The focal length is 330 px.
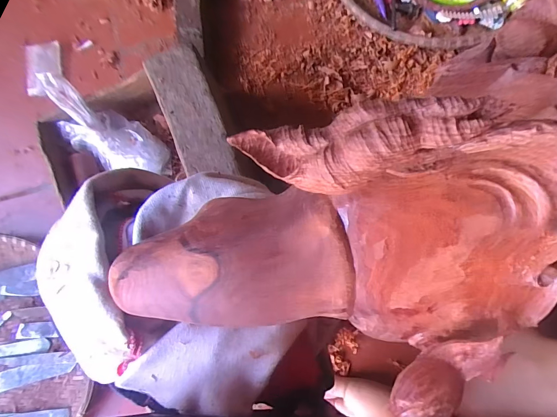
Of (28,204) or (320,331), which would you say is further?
(28,204)

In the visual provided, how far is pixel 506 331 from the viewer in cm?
16.0

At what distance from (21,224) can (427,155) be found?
0.566 m

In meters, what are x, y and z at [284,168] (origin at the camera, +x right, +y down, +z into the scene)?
(0.003, -0.018, 0.147)

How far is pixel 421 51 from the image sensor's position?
46.5cm

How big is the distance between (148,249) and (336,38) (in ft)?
1.407

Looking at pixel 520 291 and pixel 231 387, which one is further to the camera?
pixel 231 387

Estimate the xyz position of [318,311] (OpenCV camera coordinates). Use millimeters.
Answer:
(22, 57, 182)

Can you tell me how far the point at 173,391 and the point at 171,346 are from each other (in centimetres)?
3.0

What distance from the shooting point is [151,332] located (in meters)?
0.210

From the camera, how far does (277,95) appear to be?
0.480 metres

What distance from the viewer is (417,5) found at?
462mm

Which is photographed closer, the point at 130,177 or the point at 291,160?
the point at 291,160

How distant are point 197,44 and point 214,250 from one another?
384 mm

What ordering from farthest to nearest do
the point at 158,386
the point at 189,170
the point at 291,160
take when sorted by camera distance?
the point at 189,170, the point at 158,386, the point at 291,160

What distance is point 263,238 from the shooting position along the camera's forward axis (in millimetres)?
169

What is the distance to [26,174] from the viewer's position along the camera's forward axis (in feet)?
1.642

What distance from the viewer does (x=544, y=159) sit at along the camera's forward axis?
0.156 metres

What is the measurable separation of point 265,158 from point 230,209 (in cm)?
5.4

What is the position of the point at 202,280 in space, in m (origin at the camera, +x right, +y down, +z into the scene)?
(-0.038, 0.036, 0.164)

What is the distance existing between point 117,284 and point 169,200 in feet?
0.230

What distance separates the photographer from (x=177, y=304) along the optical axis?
17.4 cm

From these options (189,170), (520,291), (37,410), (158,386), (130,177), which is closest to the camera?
(520,291)
